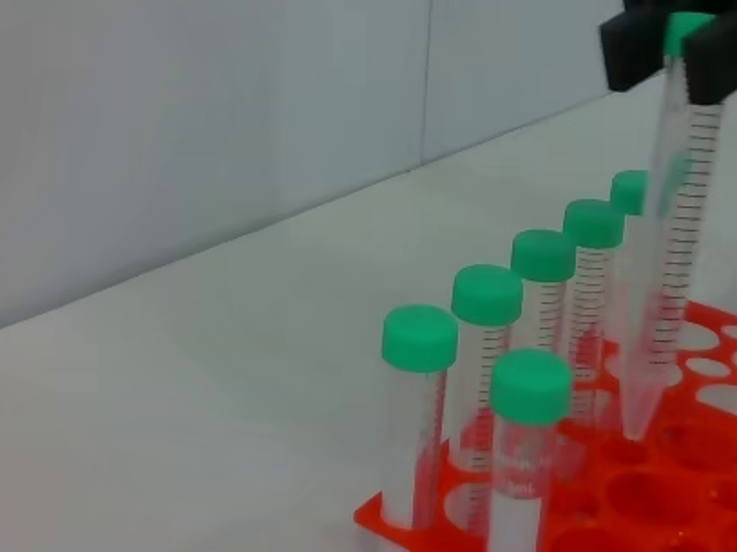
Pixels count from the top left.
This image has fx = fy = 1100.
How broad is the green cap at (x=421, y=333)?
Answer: 20mm.
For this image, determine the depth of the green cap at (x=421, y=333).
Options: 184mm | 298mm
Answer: 298mm
